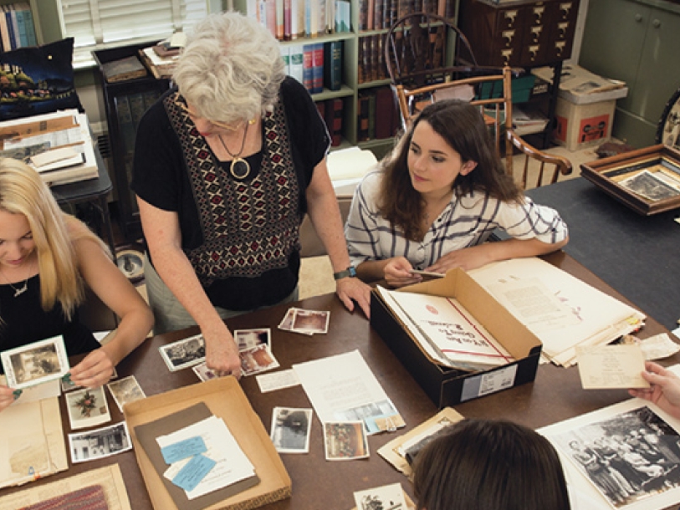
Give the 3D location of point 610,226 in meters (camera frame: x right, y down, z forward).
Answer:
(0.89, -0.10, 2.40)

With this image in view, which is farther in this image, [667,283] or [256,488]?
[667,283]

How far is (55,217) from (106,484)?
74 cm

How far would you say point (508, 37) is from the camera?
4.31 metres

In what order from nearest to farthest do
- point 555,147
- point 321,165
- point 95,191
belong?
point 321,165 → point 95,191 → point 555,147

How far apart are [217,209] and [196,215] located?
0.18 feet

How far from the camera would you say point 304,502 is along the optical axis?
4.36 feet

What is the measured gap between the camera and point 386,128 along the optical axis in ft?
14.9

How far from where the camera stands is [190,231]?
1778 mm

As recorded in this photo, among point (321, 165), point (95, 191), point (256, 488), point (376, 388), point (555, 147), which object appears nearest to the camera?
point (256, 488)

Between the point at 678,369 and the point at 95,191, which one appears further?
the point at 95,191

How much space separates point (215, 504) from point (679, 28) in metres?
4.18

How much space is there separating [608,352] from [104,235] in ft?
9.23

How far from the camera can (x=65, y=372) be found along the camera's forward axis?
1.51 meters

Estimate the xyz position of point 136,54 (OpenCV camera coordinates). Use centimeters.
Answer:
(-108, -107, 368)

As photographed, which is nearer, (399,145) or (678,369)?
(678,369)

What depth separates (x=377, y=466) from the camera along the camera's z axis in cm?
142

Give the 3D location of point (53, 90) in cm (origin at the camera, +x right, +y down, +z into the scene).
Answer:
(-141, -81, 338)

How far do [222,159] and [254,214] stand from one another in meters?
0.18

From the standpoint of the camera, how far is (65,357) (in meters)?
1.55

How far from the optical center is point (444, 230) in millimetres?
2122

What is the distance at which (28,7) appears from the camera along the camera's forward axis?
3.43 m

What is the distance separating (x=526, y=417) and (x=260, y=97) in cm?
91
